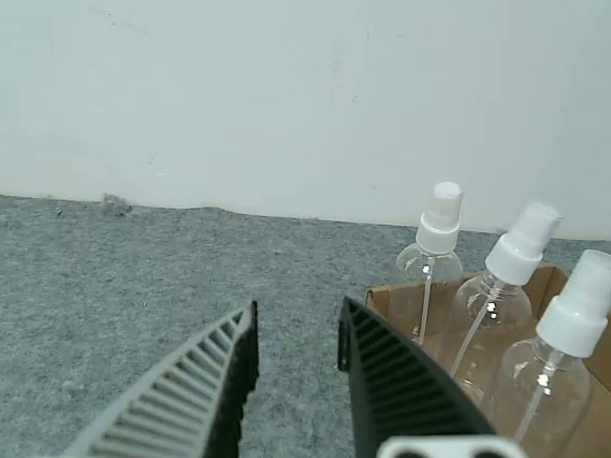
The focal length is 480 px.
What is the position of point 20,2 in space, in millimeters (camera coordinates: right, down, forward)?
(-307, -244, 528)

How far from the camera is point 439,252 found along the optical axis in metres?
0.326

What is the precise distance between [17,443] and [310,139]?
0.418 meters

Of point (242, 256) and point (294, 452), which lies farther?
point (242, 256)

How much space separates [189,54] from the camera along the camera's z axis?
548 millimetres

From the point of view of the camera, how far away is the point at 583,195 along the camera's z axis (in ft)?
1.976

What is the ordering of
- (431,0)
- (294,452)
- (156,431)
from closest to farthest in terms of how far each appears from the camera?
(156,431) → (294,452) → (431,0)

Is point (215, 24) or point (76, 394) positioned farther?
point (215, 24)

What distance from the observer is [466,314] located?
310mm

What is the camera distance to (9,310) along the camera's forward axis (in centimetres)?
45.2

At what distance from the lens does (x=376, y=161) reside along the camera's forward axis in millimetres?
603

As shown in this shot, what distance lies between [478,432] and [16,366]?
0.425m

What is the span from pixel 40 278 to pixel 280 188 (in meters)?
0.293

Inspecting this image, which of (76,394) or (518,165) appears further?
(518,165)

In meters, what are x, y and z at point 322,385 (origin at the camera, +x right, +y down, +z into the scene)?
(0.014, 0.129, 0.398)

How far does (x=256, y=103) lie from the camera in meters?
0.574

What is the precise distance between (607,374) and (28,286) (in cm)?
53.9

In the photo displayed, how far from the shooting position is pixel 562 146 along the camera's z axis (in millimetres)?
571

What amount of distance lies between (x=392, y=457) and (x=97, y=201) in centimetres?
66.2

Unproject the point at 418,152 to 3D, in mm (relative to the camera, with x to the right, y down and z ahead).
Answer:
(138, -94, 591)

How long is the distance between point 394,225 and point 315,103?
0.196 meters

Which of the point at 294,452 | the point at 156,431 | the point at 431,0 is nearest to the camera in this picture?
the point at 156,431

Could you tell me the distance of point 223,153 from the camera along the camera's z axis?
61.3cm
